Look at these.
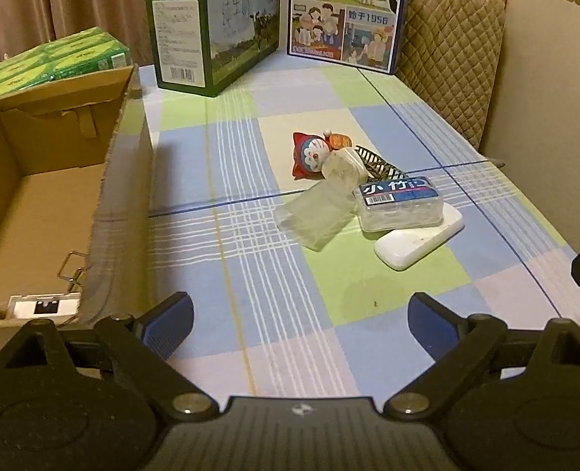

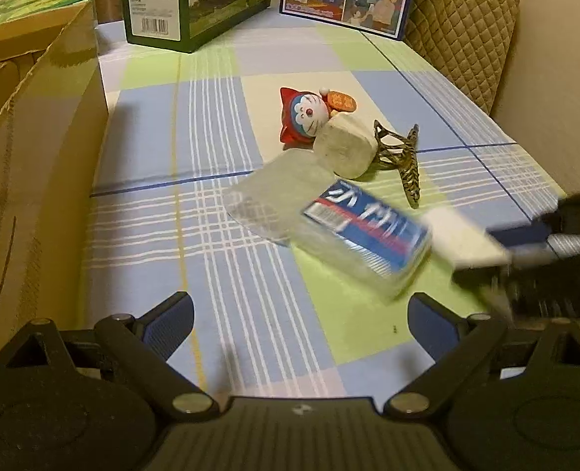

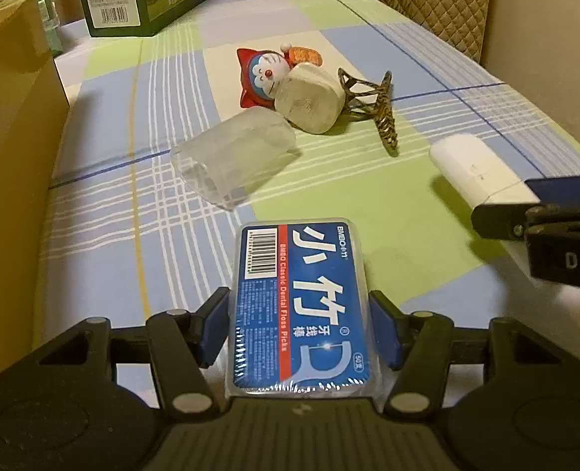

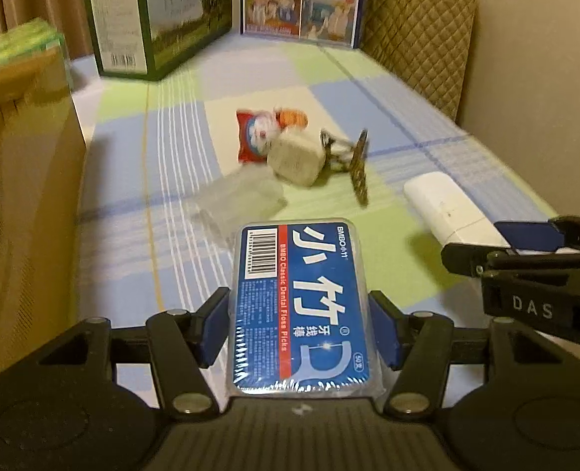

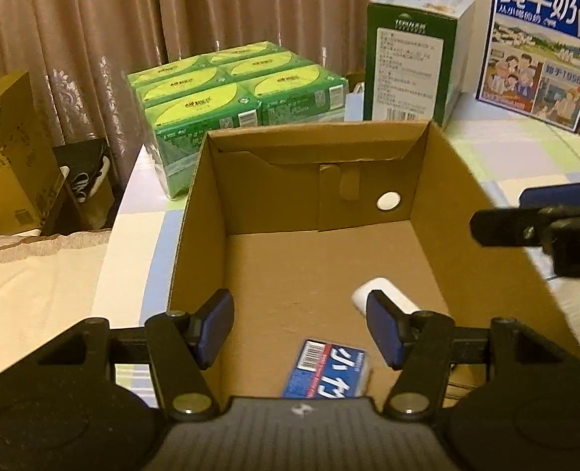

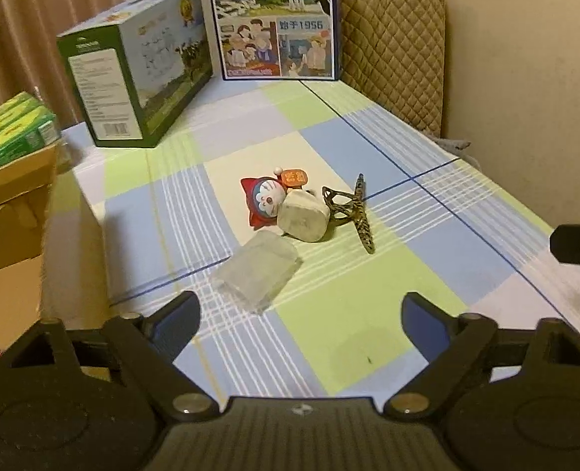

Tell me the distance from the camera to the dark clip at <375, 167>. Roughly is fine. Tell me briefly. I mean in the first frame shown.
16 inches or so.

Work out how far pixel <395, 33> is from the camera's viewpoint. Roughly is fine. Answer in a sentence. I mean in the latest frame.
I'd estimate 29 inches.

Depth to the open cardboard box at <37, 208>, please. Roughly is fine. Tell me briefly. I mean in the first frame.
15 inches from the camera.

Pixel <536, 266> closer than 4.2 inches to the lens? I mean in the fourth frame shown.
no

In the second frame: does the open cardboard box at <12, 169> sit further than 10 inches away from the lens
no

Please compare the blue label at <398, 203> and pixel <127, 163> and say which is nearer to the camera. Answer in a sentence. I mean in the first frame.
Pixel <127, 163> is closest.

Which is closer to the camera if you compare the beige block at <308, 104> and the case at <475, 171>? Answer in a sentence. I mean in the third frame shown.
Pretty sure it's the case.

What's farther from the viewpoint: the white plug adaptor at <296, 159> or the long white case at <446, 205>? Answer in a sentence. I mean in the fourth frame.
I'd go with the white plug adaptor.

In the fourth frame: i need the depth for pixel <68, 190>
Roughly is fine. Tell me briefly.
Roughly 12 inches.

